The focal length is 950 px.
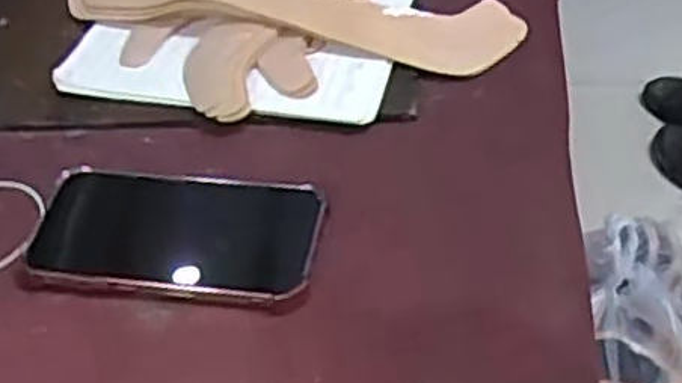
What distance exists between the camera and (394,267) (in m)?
0.468

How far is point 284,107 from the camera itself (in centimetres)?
55.0

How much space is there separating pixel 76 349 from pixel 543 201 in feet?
0.800

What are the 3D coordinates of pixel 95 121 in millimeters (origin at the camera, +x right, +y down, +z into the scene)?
(-145, -42, 563)

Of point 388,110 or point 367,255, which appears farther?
point 388,110

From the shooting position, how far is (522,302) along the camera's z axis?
17.78 inches

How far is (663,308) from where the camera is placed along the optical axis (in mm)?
1090

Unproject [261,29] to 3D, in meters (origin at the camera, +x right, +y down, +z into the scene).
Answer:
(-0.048, -0.099, 0.578)

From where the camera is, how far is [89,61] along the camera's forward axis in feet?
1.932

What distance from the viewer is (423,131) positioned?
0.538 metres

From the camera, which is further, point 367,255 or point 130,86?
point 130,86

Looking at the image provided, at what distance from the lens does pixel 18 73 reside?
596 millimetres

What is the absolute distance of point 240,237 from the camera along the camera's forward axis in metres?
0.490

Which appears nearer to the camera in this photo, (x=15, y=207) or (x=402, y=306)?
(x=402, y=306)

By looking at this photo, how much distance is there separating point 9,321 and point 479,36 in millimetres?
314

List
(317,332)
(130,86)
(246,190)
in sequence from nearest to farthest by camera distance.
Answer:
(317,332), (246,190), (130,86)

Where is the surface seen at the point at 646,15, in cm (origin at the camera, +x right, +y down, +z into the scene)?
(63.7, -36.6, 197.3)

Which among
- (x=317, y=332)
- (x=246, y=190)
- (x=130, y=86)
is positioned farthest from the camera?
(x=130, y=86)

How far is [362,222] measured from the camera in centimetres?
49.1

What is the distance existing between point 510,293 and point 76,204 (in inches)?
9.25

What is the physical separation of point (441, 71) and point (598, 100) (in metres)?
1.202

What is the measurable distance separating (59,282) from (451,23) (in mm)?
277

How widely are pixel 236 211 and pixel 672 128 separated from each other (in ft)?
3.610
